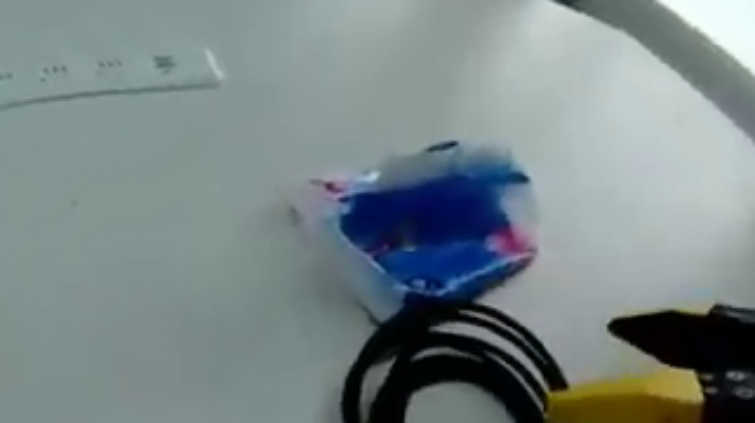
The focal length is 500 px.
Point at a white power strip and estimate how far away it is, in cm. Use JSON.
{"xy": [55, 83], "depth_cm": 27.2}
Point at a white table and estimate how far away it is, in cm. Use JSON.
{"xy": [102, 240], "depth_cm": 20.9}
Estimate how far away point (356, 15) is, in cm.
52.9
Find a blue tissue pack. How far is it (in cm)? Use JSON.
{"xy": [431, 226], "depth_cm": 26.9}
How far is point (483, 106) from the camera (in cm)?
46.2
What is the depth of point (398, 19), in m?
0.566
